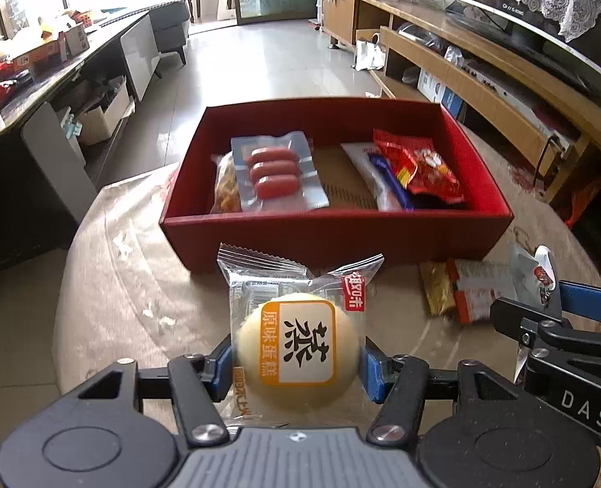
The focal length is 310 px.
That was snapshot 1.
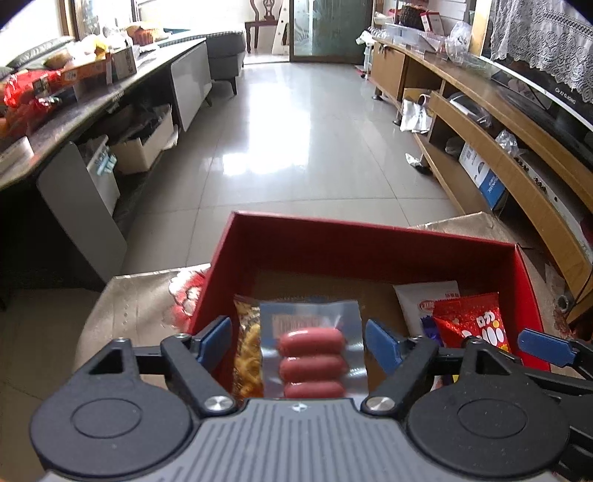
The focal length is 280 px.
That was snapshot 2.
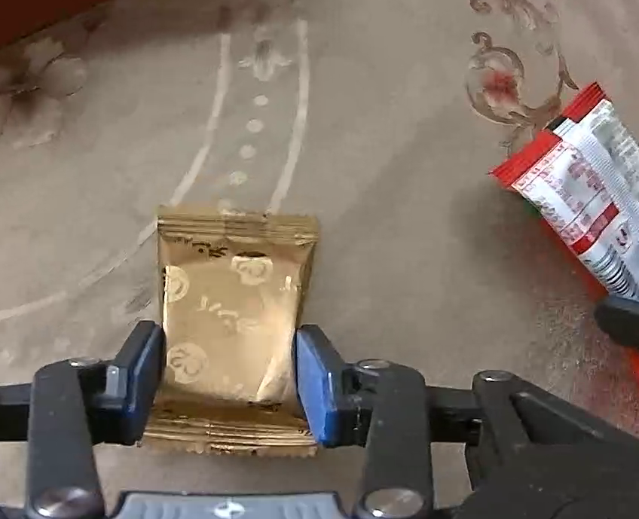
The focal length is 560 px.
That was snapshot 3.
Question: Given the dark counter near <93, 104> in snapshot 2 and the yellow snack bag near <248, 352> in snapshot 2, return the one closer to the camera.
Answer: The closer one is the yellow snack bag.

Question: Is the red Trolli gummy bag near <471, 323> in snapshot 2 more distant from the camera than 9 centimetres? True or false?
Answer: true

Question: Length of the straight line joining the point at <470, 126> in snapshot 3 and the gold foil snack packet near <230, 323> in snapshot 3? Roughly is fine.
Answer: About 11 centimetres, straight-line.

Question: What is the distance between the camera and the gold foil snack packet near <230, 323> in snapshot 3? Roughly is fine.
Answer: It's roughly 15 centimetres from the lens.

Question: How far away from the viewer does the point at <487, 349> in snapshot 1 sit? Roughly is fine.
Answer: 21 centimetres, roughly.

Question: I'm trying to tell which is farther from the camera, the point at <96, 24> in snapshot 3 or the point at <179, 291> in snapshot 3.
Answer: The point at <96, 24> in snapshot 3 is more distant.

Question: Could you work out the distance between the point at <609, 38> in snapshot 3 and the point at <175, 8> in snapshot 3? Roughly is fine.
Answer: 19 centimetres

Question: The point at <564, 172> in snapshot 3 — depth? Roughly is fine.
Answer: 17 centimetres, roughly.

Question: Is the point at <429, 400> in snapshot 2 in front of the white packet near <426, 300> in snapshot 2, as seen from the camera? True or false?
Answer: true

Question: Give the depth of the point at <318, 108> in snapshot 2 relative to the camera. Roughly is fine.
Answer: 121 centimetres.

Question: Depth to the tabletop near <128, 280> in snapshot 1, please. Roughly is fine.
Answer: It's about 25 centimetres away.

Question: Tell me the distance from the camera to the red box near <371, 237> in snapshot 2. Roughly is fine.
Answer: 23 centimetres or so.

